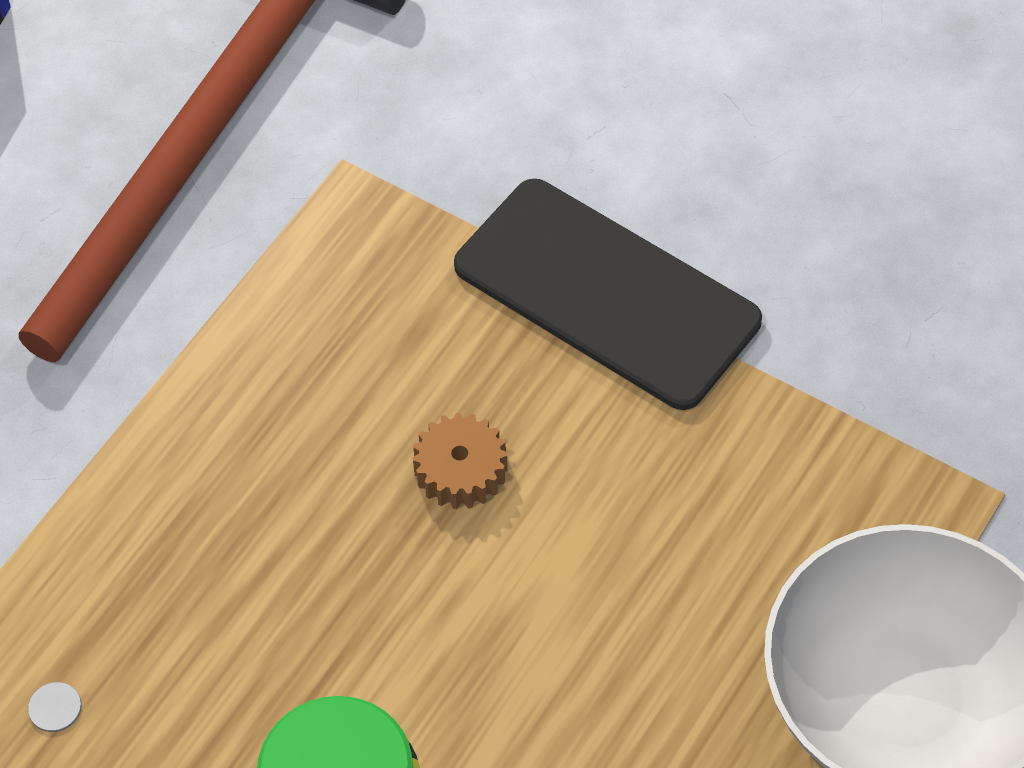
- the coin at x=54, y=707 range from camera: 1117 mm
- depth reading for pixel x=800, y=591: 1108 mm
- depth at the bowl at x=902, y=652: 1121 mm
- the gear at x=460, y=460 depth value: 1169 mm
